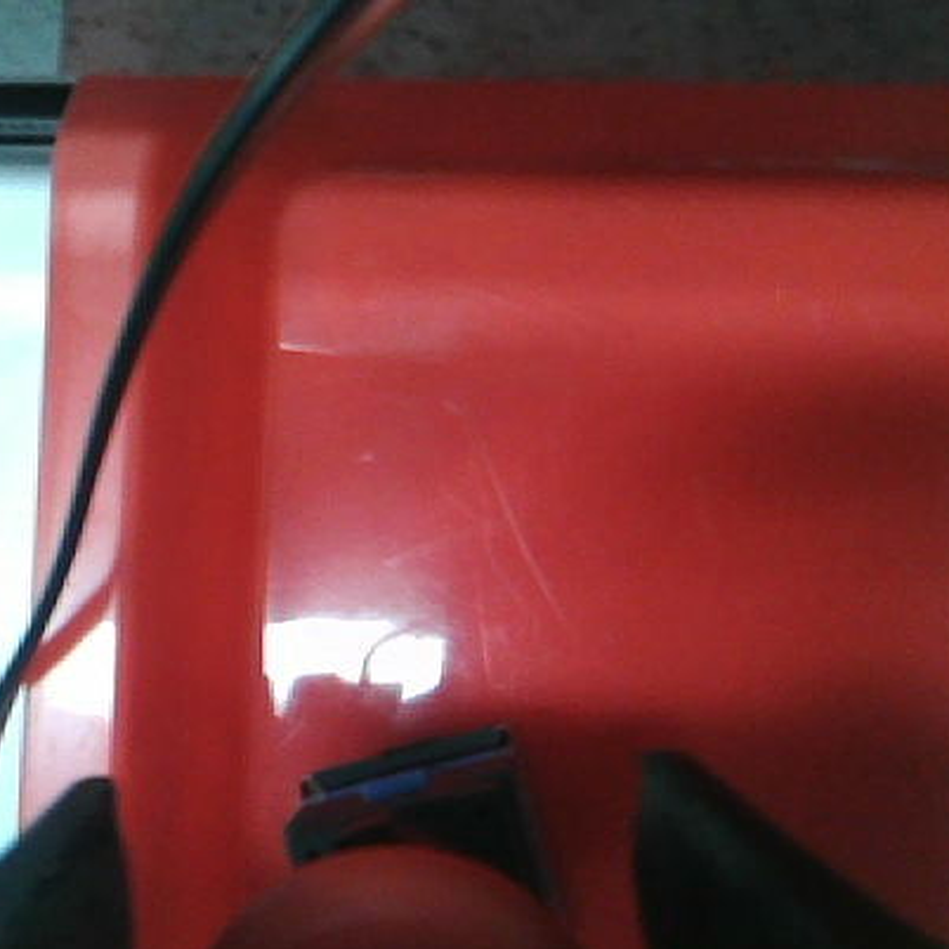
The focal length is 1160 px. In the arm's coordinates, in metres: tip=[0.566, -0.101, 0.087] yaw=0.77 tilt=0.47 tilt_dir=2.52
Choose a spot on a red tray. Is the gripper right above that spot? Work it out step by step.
Red tray: pixel (617, 423)
Spot straight below the gripper: (399, 858)
Error right in the image ≈ 0.029 m
Error up in the image ≈ 0.054 m
Image right, in the arm's axes = (cos(yaw), sin(yaw)) = (cos(0.77), sin(0.77)) = (0.718, 0.696)
Image up, in the arm's axes = (-sin(yaw), cos(yaw)) = (-0.696, 0.718)
Move = error right × image right + error up × image up = 0.029 × (0.718, 0.696) + 0.054 × (-0.696, 0.718) = (-0.017, 0.059) m
Target = tip + move = (0.566, -0.101) + (-0.017, 0.059) = (0.549, -0.042) m
Length of the move = √((-0.017)² + 0.059²) = 0.061 m
Lined up (within 0.02 m)? 0.061 ≥ 0.02, so no
